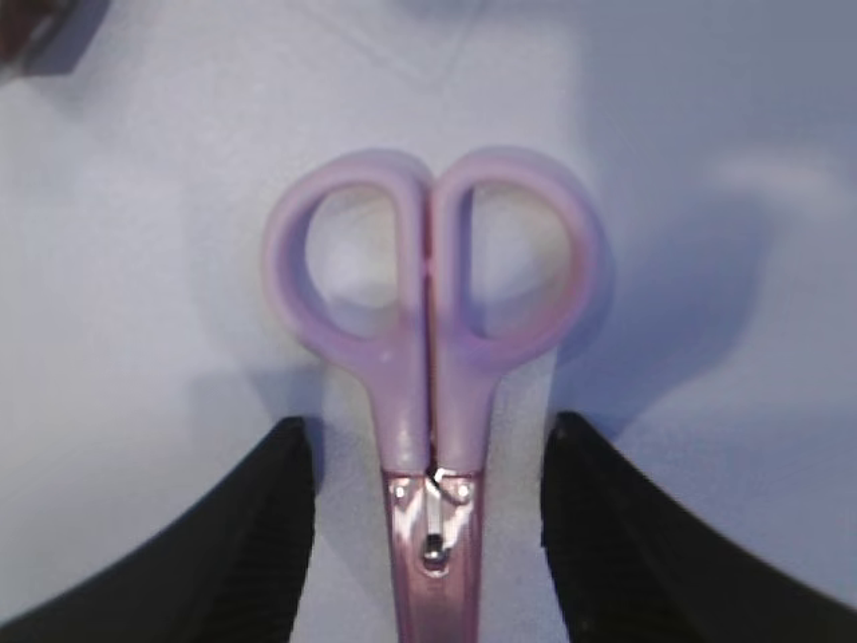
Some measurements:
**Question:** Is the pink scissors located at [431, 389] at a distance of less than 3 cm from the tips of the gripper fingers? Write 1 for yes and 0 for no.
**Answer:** 1

